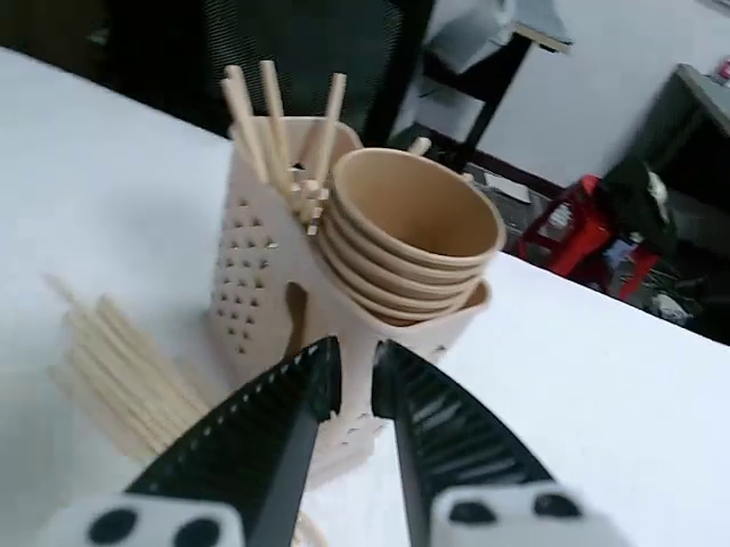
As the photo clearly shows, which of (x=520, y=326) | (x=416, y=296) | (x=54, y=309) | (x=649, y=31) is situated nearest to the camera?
(x=416, y=296)

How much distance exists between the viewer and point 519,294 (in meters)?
0.486

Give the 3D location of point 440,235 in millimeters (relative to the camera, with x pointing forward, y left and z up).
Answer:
(239, -38, 13)

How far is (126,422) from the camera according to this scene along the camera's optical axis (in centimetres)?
29.7

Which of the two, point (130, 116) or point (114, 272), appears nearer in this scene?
point (114, 272)

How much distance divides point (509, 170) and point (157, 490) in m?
2.029

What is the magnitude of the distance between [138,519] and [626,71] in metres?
1.944

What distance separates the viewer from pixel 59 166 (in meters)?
0.426

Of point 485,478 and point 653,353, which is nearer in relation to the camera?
point 485,478

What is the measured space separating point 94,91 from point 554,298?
491 millimetres

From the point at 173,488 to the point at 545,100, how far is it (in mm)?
1923

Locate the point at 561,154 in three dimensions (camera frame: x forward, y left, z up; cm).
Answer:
(188.6, -73.3, 39.5)

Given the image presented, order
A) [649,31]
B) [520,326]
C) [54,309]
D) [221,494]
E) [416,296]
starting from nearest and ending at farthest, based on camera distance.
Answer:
[221,494], [416,296], [54,309], [520,326], [649,31]

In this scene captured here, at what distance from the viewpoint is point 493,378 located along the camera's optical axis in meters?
0.404

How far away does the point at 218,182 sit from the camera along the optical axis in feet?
1.548

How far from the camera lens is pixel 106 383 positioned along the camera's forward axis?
0.309 metres

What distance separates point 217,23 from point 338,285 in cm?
56.4

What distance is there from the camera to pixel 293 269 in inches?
9.15

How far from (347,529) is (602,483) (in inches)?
7.62

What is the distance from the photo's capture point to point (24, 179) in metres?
0.404

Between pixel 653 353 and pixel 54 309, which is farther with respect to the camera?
pixel 653 353

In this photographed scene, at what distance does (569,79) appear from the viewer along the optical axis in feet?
5.669

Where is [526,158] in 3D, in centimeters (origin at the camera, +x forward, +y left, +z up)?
(192.9, -61.9, 38.7)
